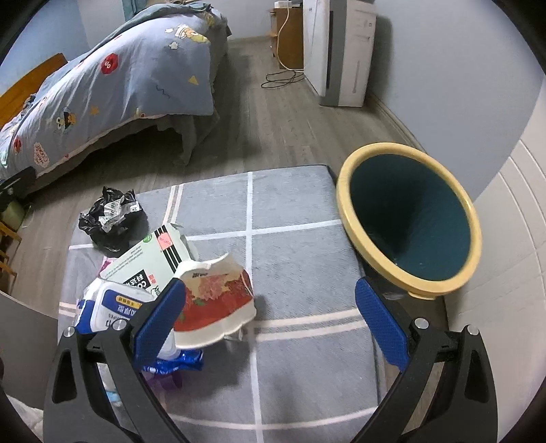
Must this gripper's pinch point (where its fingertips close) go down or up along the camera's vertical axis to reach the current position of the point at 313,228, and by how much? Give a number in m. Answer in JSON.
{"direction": "up", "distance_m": 0.030}

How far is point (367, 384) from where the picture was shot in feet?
0.525

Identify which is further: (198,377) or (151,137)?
(151,137)

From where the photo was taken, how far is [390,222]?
0.436 m

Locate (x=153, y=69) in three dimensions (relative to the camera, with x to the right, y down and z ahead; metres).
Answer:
(-0.339, -0.451, 0.417)

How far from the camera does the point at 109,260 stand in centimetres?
25.1

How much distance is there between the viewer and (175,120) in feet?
1.985

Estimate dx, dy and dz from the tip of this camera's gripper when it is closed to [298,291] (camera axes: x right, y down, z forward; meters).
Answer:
(0.031, 0.041, 0.100)

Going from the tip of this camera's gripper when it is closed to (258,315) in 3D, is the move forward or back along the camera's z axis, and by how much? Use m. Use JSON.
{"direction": "forward", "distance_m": 0.091}

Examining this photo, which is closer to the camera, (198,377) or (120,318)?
(120,318)

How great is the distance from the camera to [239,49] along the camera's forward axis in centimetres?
175.5

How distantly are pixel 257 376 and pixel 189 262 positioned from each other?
144 mm

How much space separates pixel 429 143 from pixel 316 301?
70.1 cm

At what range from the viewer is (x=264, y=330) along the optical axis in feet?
0.689

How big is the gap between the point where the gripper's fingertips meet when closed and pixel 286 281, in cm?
11.4

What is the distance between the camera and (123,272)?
19.5cm

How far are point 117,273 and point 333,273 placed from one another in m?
0.257

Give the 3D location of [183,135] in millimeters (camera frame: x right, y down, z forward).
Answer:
(-302, -307, 642)

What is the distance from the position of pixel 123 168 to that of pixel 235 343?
89.0 cm

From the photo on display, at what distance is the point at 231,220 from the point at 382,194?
11.98 inches

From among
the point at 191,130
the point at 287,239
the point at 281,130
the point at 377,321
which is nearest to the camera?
the point at 377,321

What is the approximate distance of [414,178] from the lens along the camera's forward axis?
1.061ft

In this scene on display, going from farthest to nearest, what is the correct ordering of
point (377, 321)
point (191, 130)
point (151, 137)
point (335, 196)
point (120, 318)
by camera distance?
point (151, 137) → point (191, 130) → point (335, 196) → point (120, 318) → point (377, 321)

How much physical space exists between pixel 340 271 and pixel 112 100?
812 millimetres

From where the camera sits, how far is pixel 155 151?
768 mm

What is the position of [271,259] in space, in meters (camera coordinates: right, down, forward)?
(0.001, 0.044, 0.253)

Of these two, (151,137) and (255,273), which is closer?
(255,273)
